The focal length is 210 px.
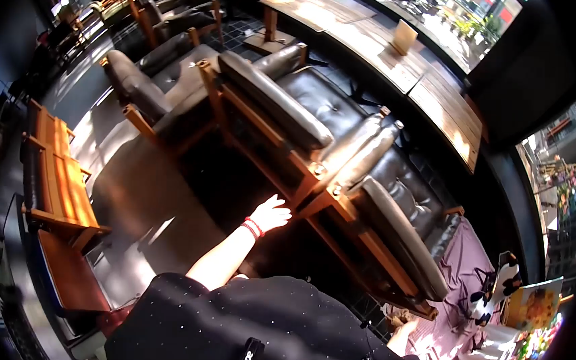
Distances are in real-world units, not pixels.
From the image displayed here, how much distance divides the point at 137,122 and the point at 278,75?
2.688 ft

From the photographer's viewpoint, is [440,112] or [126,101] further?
[440,112]

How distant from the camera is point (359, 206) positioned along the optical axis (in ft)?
1.966

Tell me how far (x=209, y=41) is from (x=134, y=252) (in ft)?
7.010

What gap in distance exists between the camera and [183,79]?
1109mm

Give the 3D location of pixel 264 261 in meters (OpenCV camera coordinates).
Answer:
(-0.158, 0.572, 1.384)

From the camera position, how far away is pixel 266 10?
141.1cm

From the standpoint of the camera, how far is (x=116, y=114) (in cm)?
161.9

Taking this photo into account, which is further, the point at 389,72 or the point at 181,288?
the point at 389,72

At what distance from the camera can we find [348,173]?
83.4 centimetres

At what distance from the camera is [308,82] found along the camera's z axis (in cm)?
120.1

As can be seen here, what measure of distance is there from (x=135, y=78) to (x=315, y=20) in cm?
115.2

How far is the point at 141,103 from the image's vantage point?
2.222 feet

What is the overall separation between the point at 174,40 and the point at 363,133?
1.339 metres

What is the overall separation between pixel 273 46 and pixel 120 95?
5.218 feet

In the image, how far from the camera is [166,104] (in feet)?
2.920

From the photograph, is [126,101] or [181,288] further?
[126,101]

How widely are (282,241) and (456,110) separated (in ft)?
4.846

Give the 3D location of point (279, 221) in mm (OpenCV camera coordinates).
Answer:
(-24, 121, 605)

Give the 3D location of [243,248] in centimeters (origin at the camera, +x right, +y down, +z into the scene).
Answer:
(-10.4, 16.3, 46.6)

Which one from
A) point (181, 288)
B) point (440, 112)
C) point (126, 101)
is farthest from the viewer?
point (440, 112)

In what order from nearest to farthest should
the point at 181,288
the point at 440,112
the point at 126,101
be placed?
the point at 181,288 → the point at 126,101 → the point at 440,112

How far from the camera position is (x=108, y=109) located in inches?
60.07
